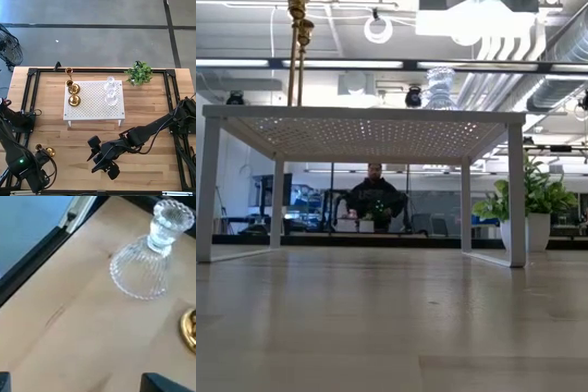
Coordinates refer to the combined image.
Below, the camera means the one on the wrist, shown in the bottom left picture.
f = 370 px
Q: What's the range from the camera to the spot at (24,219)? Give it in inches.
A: About 63.3 inches.
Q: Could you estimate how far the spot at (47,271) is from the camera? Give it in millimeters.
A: Close to 401 millimeters.
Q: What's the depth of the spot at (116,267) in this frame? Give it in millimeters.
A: 432 millimeters.
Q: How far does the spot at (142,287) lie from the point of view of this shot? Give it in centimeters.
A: About 42.4 centimeters from the camera.
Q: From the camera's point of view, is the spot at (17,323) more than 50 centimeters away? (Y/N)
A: N
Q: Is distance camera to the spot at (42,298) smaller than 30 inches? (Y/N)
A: Y
